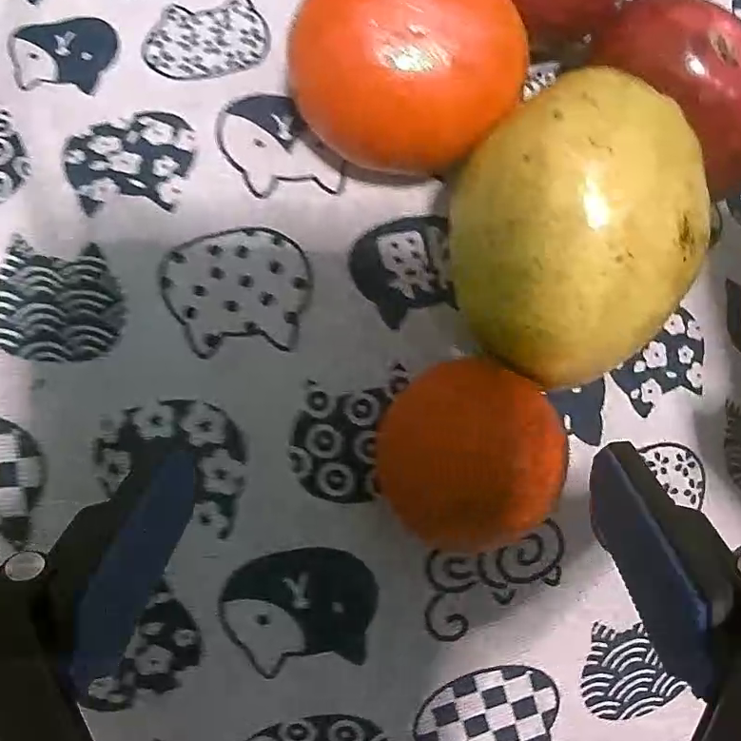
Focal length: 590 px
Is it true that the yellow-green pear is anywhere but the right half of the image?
no
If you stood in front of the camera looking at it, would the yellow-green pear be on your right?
no
